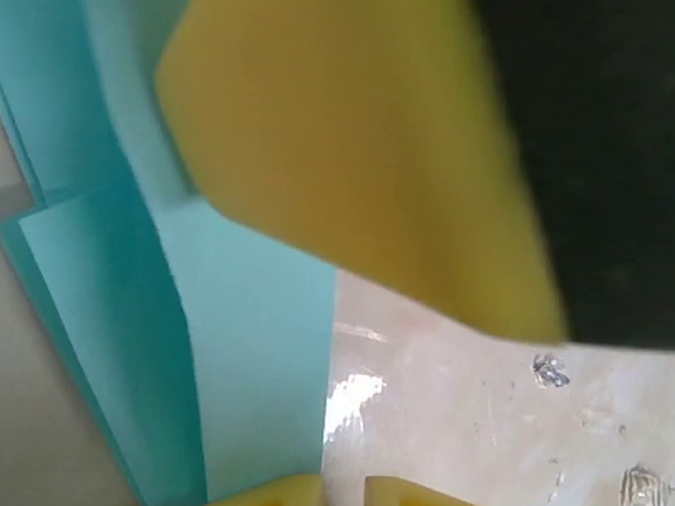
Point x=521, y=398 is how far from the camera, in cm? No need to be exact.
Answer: Maybe 12 centimetres.
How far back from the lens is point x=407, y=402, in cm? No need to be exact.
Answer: The depth is 11 centimetres.
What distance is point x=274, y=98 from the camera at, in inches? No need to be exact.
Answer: It's roughly 2 inches from the lens.
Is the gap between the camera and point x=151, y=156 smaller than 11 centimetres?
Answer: yes
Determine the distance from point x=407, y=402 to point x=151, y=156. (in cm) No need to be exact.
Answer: ~6 centimetres
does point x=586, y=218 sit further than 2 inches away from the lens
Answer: no
